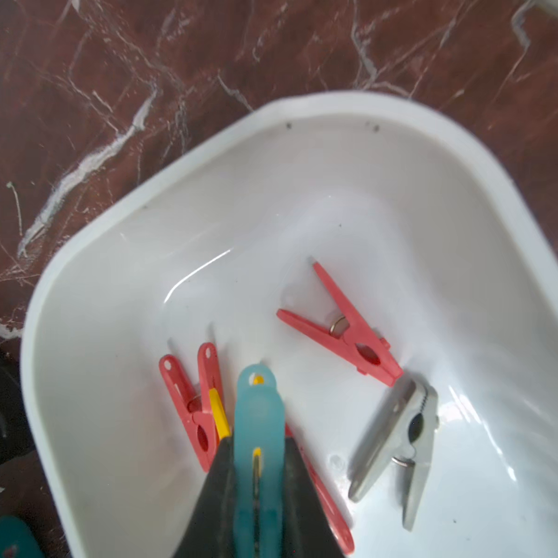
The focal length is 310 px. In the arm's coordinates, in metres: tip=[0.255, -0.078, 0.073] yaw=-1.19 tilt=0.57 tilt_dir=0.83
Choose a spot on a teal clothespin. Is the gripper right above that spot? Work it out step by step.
Teal clothespin: pixel (260, 419)
Spot straight below the gripper: (257, 453)
Error right in the picture ≈ 0.004 m
Error up in the picture ≈ 0.017 m
Picture right, in the arm's axes = (cos(yaw), sin(yaw)) = (cos(-1.19), sin(-1.19)) = (0.372, -0.928)
Picture up, in the arm's axes = (-sin(yaw), cos(yaw)) = (0.928, 0.372)
Move = error right × picture right + error up × picture up = 0.004 × (0.372, -0.928) + 0.017 × (0.928, 0.372) = (0.017, 0.003) m
Goal = tip + move = (0.255, -0.078) + (0.017, 0.003) = (0.272, -0.075) m
Length of the move = √(0.017² + 0.003²) = 0.017 m
Lined up (within 0.02 m)? 0.017 < 0.02, so yes
